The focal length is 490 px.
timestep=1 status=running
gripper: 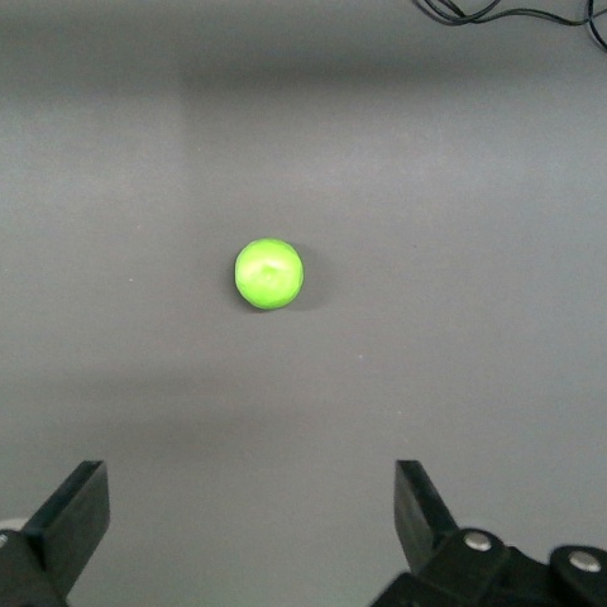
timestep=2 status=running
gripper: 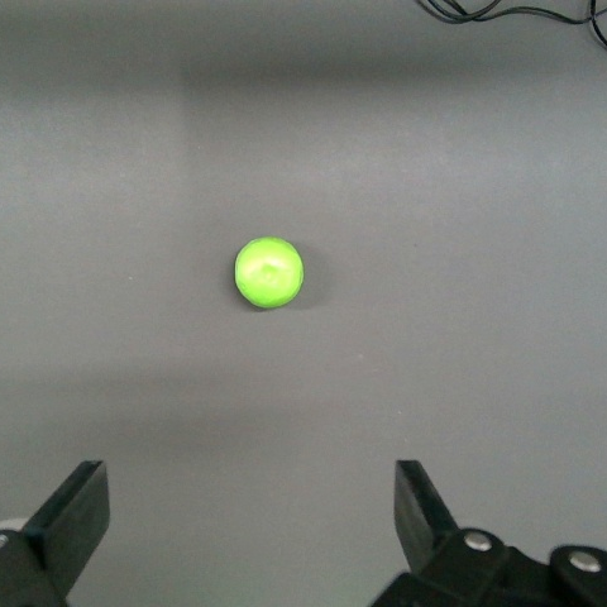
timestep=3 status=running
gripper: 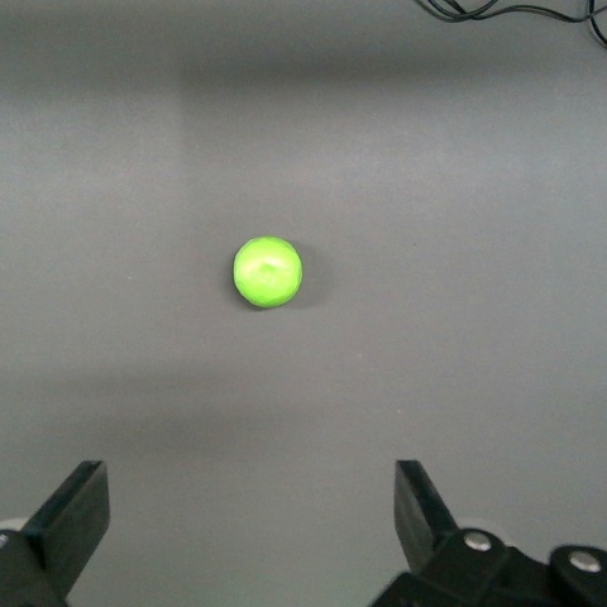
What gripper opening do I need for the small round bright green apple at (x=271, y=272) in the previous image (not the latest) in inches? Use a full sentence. In reality, the small round bright green apple at (x=271, y=272) in the previous image (not the latest) is 3.0 inches wide.
